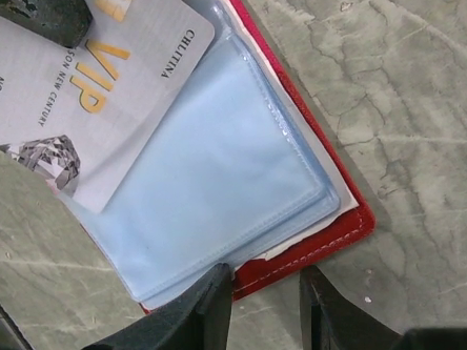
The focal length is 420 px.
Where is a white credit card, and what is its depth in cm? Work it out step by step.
Pixel: (74, 114)
Opposite edges: (10, 22), (159, 119)
Apparent size = sqrt((159 - 10)**2 + (119 - 22)**2) = 178 px
Real size ~ 5.7 cm
Depth = focal length * real size / apparent size = 420 * 5.7 / 178 = 13.4 cm
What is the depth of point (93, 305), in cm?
18.7
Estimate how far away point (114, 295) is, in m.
0.181
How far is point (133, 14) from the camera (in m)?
0.121
